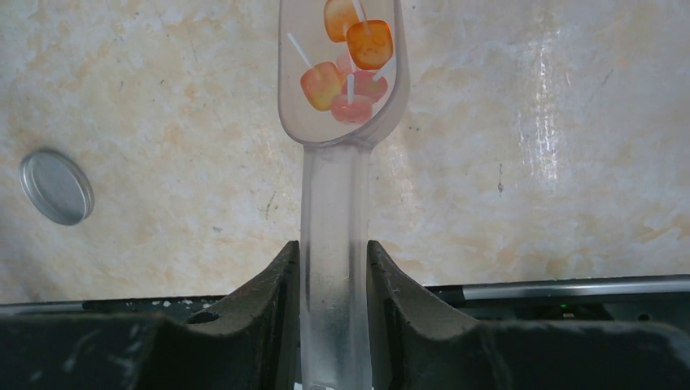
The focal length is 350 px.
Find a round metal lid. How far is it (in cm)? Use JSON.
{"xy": [56, 186], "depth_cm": 38.5}
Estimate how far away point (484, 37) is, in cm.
22.9
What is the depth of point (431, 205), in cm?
28.3
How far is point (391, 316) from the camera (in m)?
0.074
